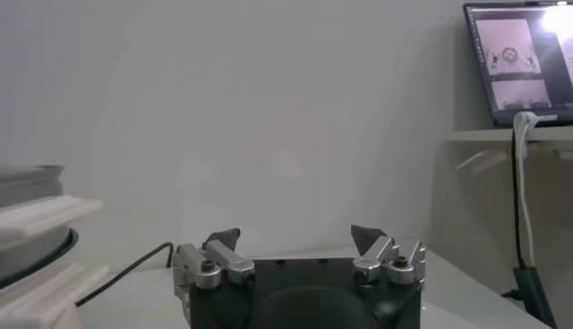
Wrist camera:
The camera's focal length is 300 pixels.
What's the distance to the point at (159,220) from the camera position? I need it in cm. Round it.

around 57 cm

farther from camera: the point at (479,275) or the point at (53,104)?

the point at (479,275)

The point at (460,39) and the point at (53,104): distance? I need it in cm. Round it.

around 81 cm

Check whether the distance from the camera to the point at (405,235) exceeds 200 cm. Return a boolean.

false

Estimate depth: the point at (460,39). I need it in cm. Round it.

around 62 cm

